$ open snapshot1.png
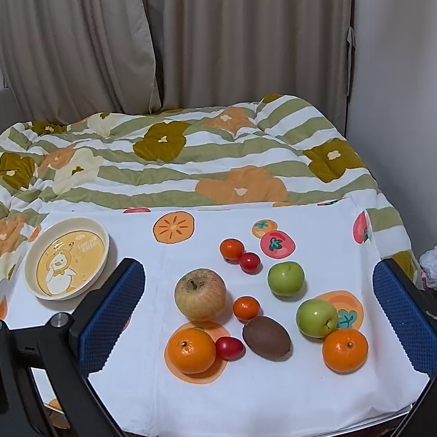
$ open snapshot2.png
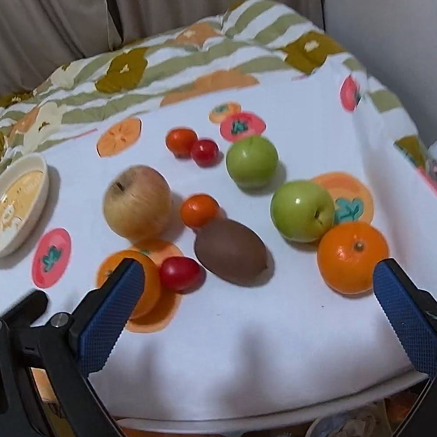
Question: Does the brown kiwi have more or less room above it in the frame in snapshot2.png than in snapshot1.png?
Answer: less

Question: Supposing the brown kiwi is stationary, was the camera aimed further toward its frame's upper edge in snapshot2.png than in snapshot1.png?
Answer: no

